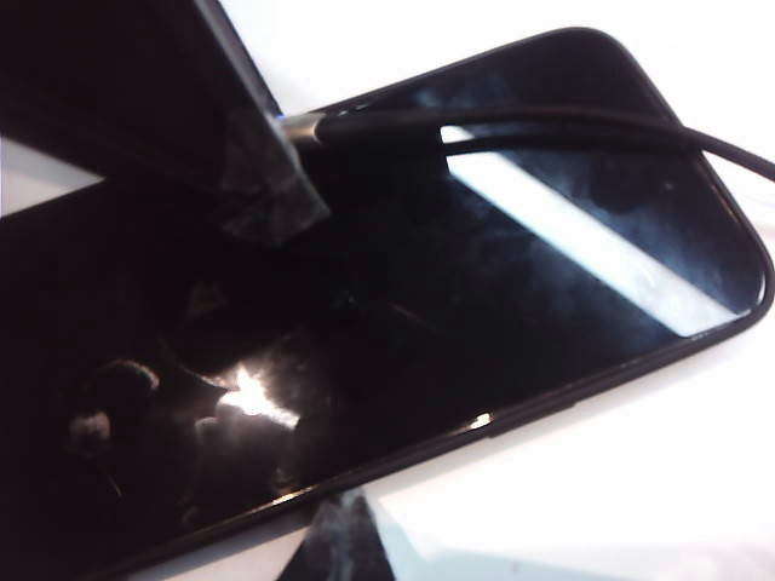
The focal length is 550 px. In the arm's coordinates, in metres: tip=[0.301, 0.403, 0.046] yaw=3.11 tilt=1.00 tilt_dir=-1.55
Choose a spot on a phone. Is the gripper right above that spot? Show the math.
Phone: at (202, 381)
Spot straight below the gripper: (343, 502)
Offset right in the picture ~ -0.028 m
Offset up in the picture ~ 0.021 m
Picture right, in the arm's axes = (cos(yaw), sin(yaw)) = (cos(3.11), sin(3.11)) = (-1.000, 0.032)
Picture up, in the arm's axes = (-sin(yaw), cos(yaw)) = (-0.032, -1.000)
Move = offset right * picture right + offset up * picture up = -0.028 * (-1.000, 0.032) + 0.021 * (-0.032, -1.000) = (0.027, -0.022) m
Target = tip + move = (0.301, 0.403) + (0.027, -0.022) = (0.328, 0.381) m
Length of the move = sqrt(0.027**2 + (-0.022)**2) = 0.035 m
Lined up (within 0.02 m)? 0.035 >= 0.02, so no
